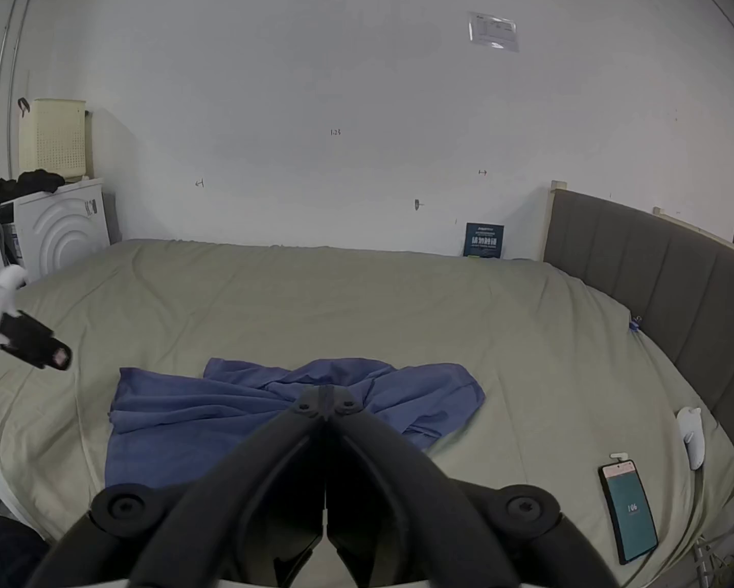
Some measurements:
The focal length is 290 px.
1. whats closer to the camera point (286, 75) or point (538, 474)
point (538, 474)
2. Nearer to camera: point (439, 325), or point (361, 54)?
point (439, 325)
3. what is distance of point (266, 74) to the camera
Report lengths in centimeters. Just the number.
92.7
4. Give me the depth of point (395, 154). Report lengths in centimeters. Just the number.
107.6
